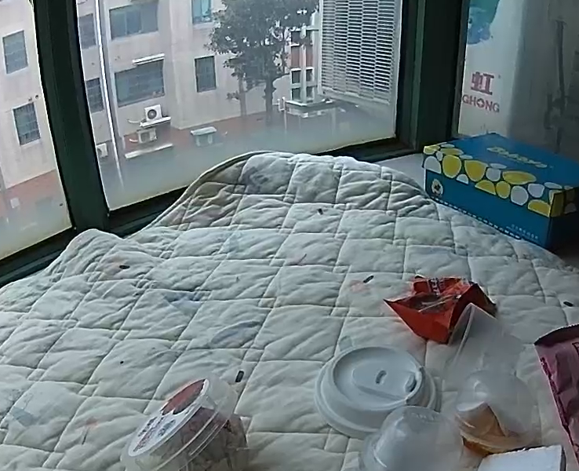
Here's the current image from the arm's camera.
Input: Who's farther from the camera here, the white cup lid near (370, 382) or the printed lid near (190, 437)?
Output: white cup lid
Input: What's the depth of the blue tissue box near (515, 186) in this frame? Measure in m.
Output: 0.543
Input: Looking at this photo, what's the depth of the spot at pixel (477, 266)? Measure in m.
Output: 0.507
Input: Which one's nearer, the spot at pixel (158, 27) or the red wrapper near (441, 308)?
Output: red wrapper near (441, 308)
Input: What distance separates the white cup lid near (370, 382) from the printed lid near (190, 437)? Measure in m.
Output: 0.146
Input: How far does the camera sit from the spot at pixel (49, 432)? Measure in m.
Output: 0.348
